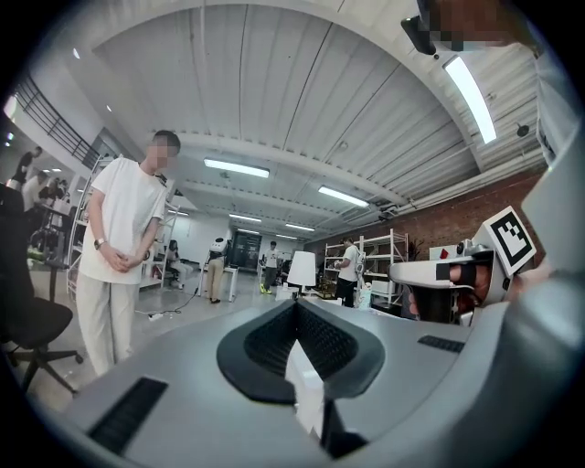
The depth at the surface at 166,205 is 2.31 m.
The depth at the surface at 291,159 is 2.15 m.
The surface at 291,159 and the surface at 369,292 sit about 2.17 m from each other.
Seen from the camera, of the surface at 369,292 and the surface at 415,269 the further one is the surface at 369,292.
The estimated depth of the surface at 291,124 from the camera is 1.64 m.
Looking through the camera, the surface at 174,303 is about 1.83 m away.
The surface at 166,205 lies at a distance from the surface at 291,124 of about 2.91 m.
The Euclidean distance from the surface at 330,151 to the surface at 174,303 measures 3.79 m.
